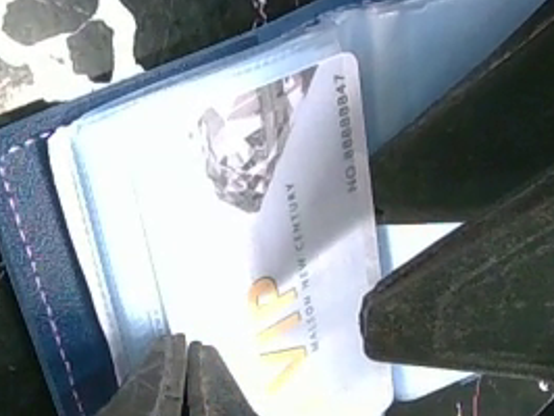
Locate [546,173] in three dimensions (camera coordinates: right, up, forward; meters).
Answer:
(0.040, 0.005, 0.128)

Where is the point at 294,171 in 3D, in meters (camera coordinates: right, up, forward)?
(0.003, 0.007, 0.157)

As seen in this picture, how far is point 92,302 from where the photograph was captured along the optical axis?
0.453ft

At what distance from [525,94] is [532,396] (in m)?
0.140

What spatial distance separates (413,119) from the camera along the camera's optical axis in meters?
0.175

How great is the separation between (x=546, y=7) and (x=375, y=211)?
51 mm

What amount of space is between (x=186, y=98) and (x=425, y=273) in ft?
0.160

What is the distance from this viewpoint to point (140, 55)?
14.4cm

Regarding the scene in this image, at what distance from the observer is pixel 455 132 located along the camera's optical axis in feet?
0.556

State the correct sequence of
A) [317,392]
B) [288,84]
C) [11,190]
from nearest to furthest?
[11,190], [288,84], [317,392]

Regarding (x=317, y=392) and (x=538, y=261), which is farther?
(x=317, y=392)

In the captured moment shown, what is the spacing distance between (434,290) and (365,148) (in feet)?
0.149

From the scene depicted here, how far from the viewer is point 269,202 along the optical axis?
0.155m

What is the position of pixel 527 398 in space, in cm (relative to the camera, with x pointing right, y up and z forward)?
(8.1, -6.2, 27.1)

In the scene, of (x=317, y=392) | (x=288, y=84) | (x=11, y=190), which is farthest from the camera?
(x=317, y=392)

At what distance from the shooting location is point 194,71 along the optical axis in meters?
0.143

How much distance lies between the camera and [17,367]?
0.139 meters

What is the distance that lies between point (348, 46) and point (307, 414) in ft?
0.252

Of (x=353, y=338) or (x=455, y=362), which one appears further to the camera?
(x=353, y=338)

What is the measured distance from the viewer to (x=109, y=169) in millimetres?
132

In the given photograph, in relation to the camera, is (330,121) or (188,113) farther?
(330,121)

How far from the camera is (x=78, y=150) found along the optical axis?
128 millimetres

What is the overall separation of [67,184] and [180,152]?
21 mm
